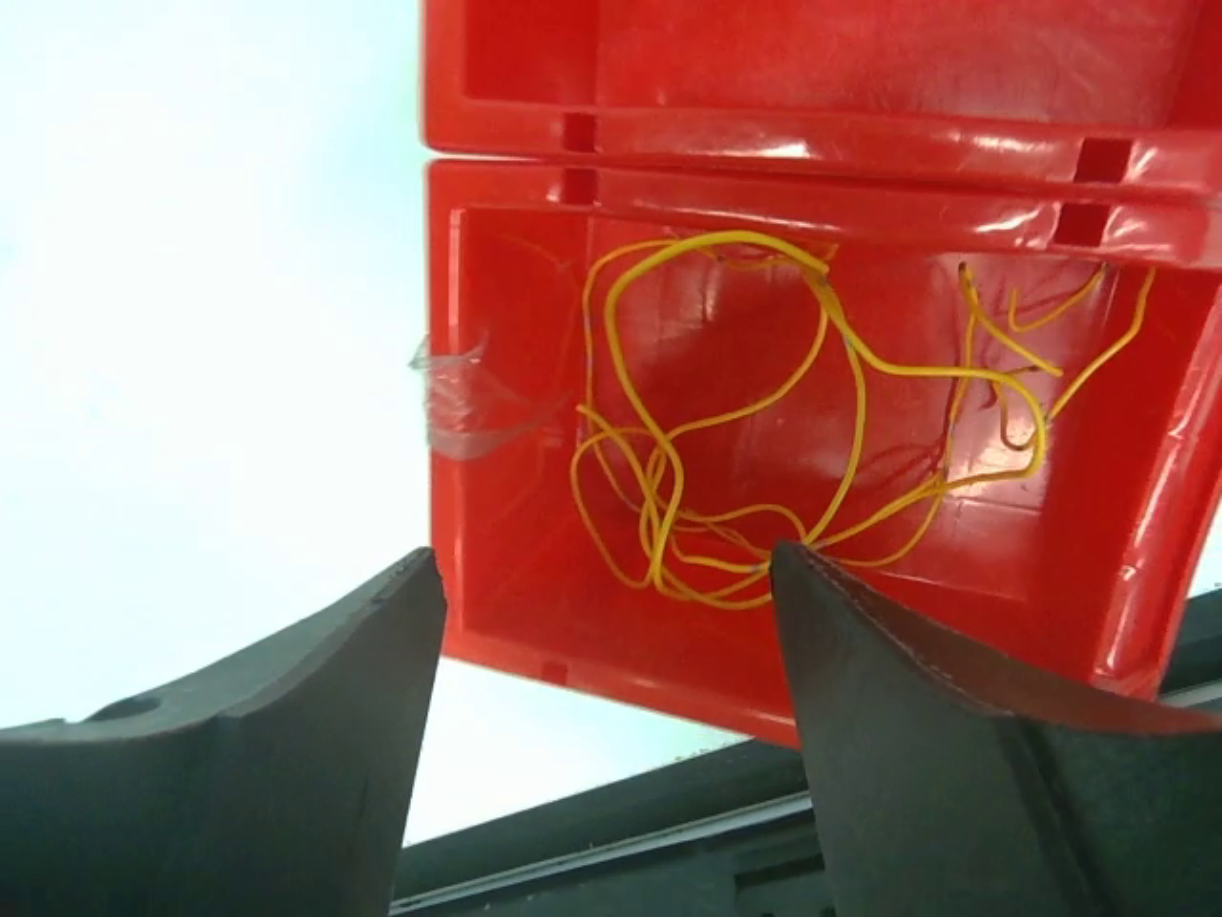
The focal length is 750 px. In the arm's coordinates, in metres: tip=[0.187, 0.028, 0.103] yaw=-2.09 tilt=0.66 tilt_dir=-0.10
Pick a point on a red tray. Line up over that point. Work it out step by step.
Red tray: at (1062, 568)
Spot straight below the gripper: (695, 450)
Gap right in the image ≈ 0.100 m
Gap up in the image ≈ -0.020 m
Image right, in the arm's axes = (cos(yaw), sin(yaw)) = (cos(-2.09), sin(-2.09)) = (-0.496, -0.868)
Image up, in the arm's axes = (-sin(yaw), cos(yaw)) = (0.868, -0.496)
Move = gap right · image right + gap up · image up = 0.100 · (-0.496, -0.868) + (-0.020) · (0.868, -0.496) = (-0.067, -0.077) m
New position = tip + move = (0.187, 0.028) + (-0.067, -0.077) = (0.120, -0.049) m
Length of the move = √((-0.067)² + (-0.077)²) = 0.102 m
Lined up before moving (within 0.02 m)? 0.102 ≥ 0.02, so no
